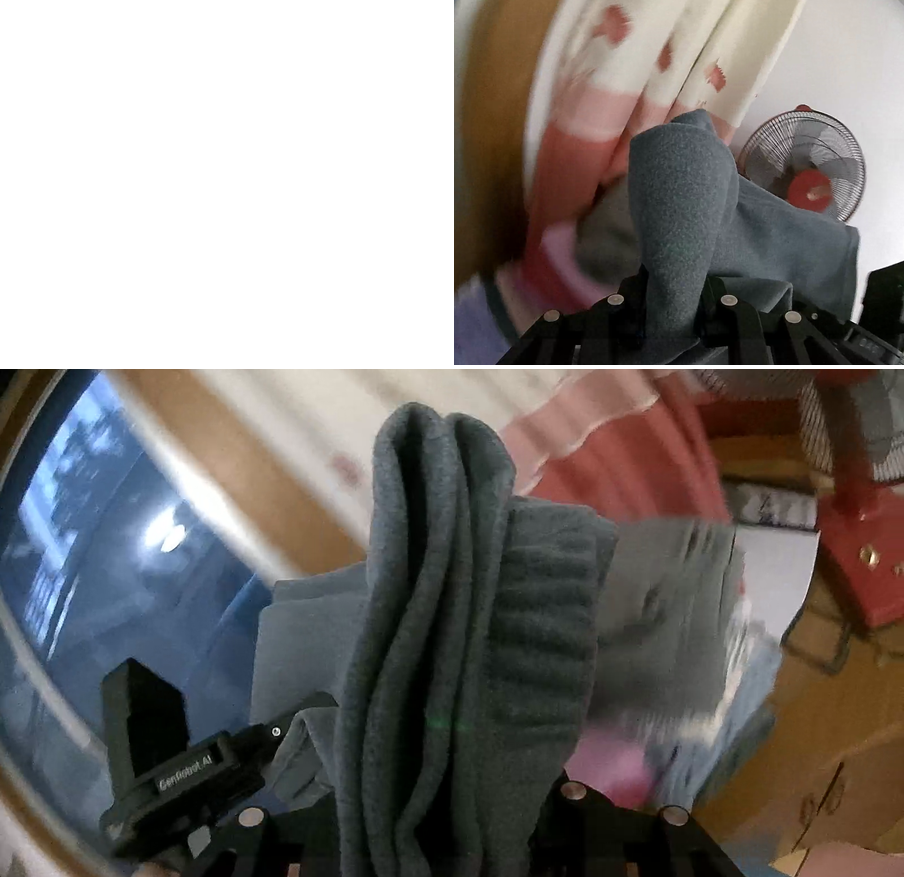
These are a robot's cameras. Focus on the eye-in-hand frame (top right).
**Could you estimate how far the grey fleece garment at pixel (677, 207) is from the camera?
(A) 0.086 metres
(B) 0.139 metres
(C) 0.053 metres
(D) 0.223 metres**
(A)

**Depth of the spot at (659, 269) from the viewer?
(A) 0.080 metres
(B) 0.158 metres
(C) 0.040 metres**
(A)

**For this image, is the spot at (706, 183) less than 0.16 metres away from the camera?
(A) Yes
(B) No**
(A)

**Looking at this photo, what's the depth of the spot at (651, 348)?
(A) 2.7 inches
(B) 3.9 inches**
(A)

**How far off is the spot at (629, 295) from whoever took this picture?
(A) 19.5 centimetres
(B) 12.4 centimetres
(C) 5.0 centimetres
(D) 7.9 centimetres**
(D)

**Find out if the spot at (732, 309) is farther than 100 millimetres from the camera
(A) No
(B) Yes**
(A)

